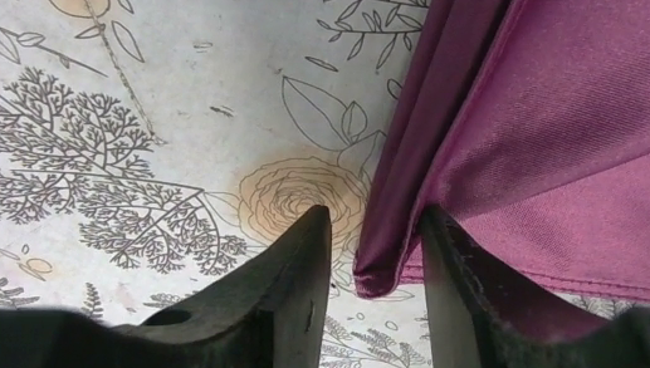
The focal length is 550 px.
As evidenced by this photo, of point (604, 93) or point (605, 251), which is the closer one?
point (604, 93)

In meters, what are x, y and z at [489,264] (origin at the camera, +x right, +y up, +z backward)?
(0.030, -0.015, -0.097)

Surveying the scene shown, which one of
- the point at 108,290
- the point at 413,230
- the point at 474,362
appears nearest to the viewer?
the point at 474,362

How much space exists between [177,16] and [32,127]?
0.053 m

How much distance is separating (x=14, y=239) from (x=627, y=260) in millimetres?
191

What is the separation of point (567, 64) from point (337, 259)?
91mm

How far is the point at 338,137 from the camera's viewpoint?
13.8 cm

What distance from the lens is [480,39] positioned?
0.106 metres

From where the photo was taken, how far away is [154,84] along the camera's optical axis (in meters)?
0.130

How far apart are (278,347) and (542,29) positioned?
0.275 feet

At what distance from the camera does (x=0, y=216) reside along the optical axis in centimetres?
16.6

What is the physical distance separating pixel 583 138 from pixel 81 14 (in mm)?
119

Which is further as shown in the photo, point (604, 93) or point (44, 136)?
point (44, 136)

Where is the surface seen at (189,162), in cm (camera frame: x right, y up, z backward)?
(-3.5, 0.6, -14.7)

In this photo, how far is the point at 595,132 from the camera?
12.8 centimetres

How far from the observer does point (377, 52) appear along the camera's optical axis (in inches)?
4.71

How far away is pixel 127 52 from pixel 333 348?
137 mm

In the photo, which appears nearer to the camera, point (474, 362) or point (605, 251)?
point (474, 362)

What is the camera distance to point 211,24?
0.118m

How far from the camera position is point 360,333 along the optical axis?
8.07 inches

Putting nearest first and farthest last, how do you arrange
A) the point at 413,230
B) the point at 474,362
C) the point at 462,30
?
the point at 474,362, the point at 462,30, the point at 413,230

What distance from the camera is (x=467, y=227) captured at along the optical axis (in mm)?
159

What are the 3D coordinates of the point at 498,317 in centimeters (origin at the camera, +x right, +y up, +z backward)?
(2.3, -1.8, -7.2)
